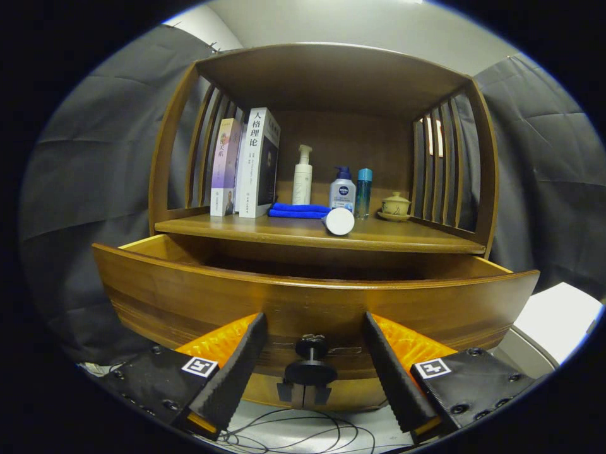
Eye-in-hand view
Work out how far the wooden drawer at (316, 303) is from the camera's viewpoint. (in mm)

136 millimeters

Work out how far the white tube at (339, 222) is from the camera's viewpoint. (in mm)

263 millimeters

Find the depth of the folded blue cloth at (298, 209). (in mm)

437 millimeters

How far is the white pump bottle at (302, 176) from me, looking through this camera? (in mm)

485 millimeters

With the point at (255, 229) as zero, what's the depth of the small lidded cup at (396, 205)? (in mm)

191 millimeters

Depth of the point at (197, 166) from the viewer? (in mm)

399 millimeters

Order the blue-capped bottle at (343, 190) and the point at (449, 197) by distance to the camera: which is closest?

the point at (449, 197)

